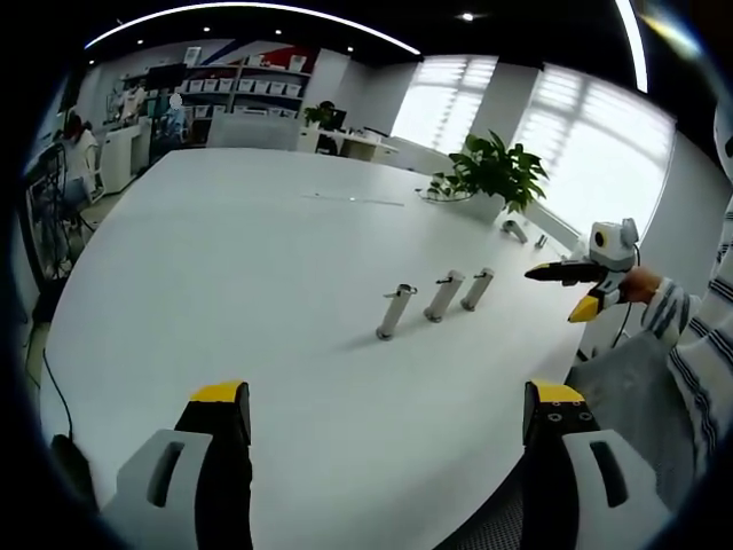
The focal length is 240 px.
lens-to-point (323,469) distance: 0.12m
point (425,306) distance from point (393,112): 4.40m
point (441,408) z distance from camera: 0.19m
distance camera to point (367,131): 3.33m
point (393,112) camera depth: 3.53m
